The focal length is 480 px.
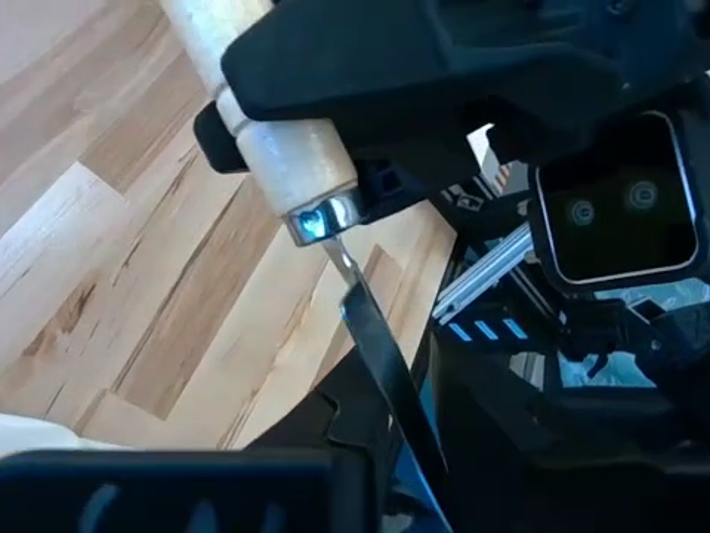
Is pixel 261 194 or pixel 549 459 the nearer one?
pixel 549 459

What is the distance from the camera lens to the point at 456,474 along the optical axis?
0.083 meters

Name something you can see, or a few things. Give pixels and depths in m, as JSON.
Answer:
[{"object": "trowel", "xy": [314, 222], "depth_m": 0.084}]

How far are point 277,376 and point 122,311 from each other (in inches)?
4.70

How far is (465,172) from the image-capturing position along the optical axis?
0.135 metres

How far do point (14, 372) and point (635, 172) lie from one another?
0.294m

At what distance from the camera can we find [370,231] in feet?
1.456

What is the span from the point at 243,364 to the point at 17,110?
204 millimetres

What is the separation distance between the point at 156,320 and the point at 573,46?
0.283 m

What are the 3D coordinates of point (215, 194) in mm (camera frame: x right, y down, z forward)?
(-100, -51, 343)

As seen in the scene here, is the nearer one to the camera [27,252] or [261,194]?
[27,252]

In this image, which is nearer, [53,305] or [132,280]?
[53,305]

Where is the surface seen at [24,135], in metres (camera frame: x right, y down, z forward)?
(-0.185, -0.073, 0.268)

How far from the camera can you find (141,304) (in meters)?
0.298

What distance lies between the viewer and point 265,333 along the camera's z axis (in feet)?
1.163

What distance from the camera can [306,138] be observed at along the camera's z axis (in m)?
0.080

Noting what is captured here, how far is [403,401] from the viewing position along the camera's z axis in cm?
8.5

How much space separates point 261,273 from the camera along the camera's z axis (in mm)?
359
